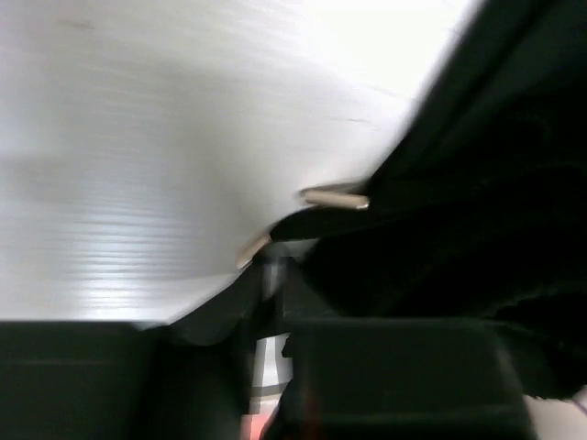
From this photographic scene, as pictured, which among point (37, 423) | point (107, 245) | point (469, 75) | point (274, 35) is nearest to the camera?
point (37, 423)

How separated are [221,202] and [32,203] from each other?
0.050 m

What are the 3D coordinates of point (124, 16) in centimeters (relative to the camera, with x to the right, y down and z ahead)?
(-2.9, -3.8, 6.5)

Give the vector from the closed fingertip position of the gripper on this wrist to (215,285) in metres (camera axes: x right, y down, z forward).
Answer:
(-0.025, 0.010, 0.005)

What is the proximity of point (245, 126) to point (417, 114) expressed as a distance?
0.049 metres

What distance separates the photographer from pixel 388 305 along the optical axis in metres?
0.153

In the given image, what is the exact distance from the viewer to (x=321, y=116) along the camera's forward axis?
9.4cm

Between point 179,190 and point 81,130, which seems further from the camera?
point 179,190

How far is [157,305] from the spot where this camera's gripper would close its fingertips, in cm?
5.5

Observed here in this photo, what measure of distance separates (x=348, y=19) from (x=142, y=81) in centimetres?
4.5

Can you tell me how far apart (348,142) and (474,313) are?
94 millimetres

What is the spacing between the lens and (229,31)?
0.233 feet

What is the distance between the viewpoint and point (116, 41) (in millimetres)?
68

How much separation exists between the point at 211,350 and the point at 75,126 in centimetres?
6.4

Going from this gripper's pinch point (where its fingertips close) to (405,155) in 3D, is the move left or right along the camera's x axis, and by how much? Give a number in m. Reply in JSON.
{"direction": "right", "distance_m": 0.043}

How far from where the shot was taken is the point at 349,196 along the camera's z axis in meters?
0.123

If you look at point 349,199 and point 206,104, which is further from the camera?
point 349,199

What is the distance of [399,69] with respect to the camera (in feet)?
0.288

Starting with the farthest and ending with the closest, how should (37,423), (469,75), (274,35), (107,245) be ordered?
(107,245) → (469,75) → (274,35) → (37,423)

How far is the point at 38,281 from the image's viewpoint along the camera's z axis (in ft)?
0.403

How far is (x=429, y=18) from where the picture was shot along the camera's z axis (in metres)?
0.079

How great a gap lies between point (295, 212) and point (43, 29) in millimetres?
84

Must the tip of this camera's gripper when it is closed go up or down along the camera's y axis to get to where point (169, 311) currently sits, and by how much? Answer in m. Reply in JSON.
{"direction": "down", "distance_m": 0.023}

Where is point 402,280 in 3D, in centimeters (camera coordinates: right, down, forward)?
(4.7, 2.4, 14.7)

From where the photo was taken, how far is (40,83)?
0.071 metres

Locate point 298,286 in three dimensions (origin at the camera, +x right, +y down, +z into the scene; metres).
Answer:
(0.004, 0.019, 0.107)
